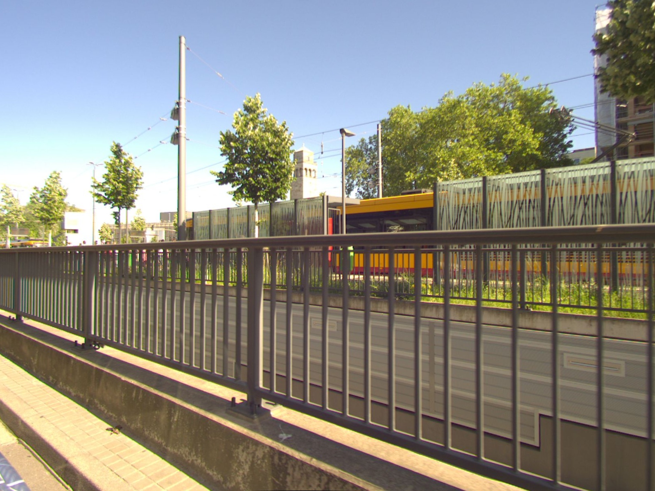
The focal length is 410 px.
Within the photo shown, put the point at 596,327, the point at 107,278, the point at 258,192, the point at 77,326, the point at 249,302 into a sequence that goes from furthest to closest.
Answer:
the point at 77,326
the point at 258,192
the point at 249,302
the point at 596,327
the point at 107,278

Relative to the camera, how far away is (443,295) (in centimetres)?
869

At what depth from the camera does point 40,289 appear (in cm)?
473

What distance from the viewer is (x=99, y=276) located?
3.65 meters

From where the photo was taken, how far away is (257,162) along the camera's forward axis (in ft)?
41.4

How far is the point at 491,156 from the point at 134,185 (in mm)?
29259

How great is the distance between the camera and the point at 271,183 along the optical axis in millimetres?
12346

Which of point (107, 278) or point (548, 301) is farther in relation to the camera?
point (548, 301)

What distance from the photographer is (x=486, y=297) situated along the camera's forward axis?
7739mm

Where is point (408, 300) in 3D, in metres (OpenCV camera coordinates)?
(1.57, 1.04, 8.10)

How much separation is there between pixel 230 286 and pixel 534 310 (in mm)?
8162

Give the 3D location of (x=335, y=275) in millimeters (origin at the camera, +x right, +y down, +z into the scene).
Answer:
(252, 924, 12985)

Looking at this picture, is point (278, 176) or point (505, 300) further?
point (278, 176)

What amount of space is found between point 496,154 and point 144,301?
31.9 m

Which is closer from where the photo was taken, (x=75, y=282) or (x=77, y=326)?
(x=75, y=282)

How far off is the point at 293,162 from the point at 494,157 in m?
28.5

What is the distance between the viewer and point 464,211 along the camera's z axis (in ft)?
32.2

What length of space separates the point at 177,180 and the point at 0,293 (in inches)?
425

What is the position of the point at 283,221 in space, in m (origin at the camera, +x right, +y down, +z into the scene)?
(-1.54, -0.79, 13.88)

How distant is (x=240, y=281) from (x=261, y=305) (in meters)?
1.48

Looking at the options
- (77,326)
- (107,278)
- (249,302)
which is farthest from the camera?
(77,326)

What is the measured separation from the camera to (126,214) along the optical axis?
70.2 ft

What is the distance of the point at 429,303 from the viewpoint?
25.4 feet
